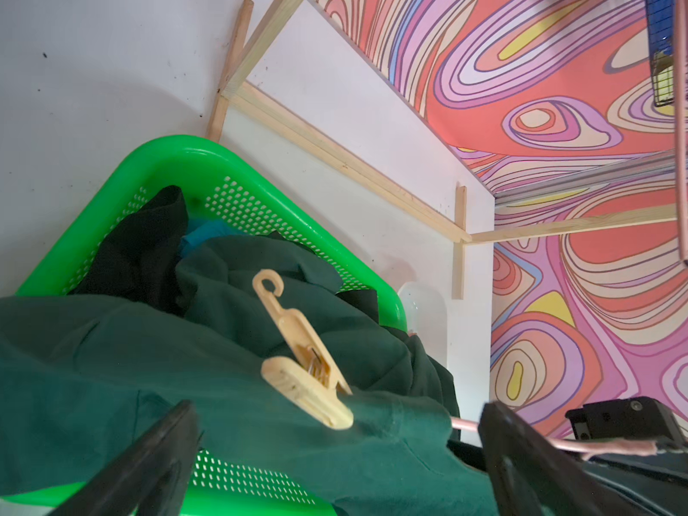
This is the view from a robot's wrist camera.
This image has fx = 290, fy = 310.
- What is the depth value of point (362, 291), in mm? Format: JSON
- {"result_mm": 381}
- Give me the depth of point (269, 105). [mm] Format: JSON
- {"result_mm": 355}
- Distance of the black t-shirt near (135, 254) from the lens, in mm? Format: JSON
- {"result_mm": 236}
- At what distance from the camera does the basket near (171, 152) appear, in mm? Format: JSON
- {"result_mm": 233}
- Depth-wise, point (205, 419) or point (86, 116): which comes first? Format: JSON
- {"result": "point (205, 419)"}
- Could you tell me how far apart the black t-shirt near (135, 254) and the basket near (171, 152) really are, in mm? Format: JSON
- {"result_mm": 85}
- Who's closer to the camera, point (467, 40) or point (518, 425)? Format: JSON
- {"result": "point (518, 425)"}
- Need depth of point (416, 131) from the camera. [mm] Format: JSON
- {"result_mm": 659}
